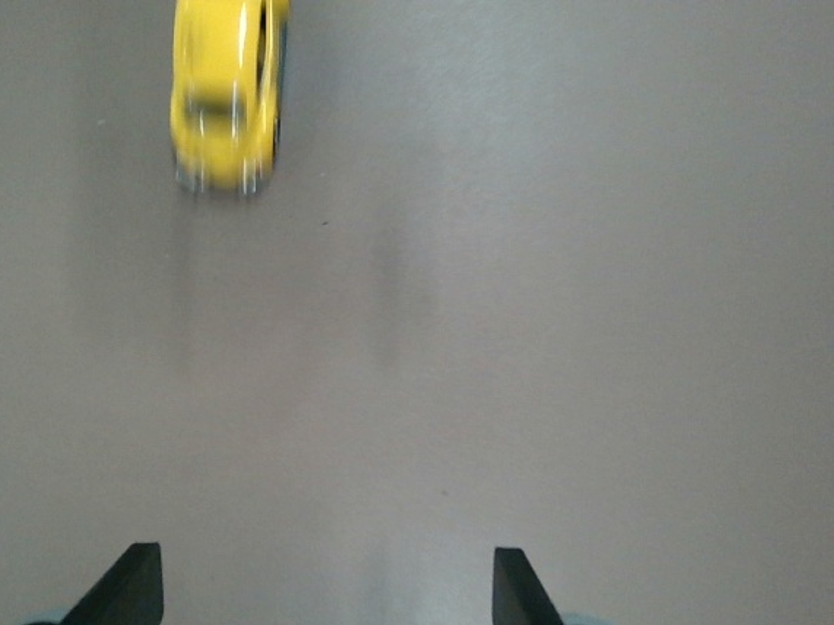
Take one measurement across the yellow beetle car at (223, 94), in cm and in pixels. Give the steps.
True size ≈ 4.1 cm
Edge pixels: (170, 92), (280, 98)
Size in pixels = √((280 - 170)² + (98 - 92)²) = 110 px
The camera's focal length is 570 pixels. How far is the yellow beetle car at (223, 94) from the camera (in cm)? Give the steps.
Distance from the camera = focal length × true size / size in pixels = 570 × 4.1 / 110 = 21.2 cm
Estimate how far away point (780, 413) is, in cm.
26.9
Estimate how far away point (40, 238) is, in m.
0.261
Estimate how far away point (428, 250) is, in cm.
26.4
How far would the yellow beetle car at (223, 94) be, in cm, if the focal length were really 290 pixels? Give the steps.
Distance from the camera = focal length × true size / size in pixels = 290 × 4.1 / 110 = 10.8 cm
